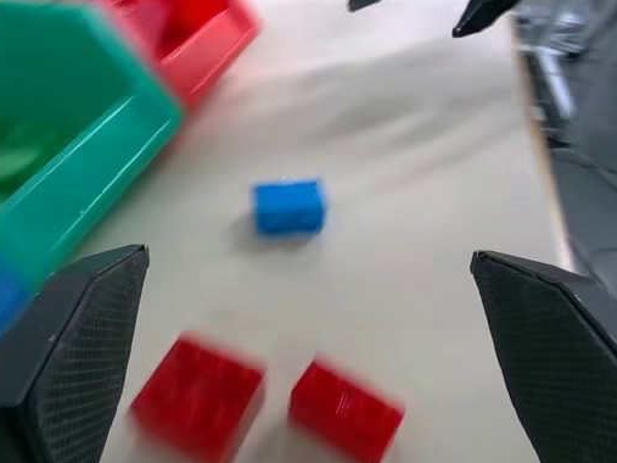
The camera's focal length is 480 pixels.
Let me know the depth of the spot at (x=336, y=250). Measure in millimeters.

224 millimeters or so.

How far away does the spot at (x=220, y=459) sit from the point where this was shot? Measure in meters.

It's roughly 0.149 meters from the lens.

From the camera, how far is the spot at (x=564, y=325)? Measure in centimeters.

That's 7.4 centimeters.

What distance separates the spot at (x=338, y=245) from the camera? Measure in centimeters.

Around 22.7 centimeters.

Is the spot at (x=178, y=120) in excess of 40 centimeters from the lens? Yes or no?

No

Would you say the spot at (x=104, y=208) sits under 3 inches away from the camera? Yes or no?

No

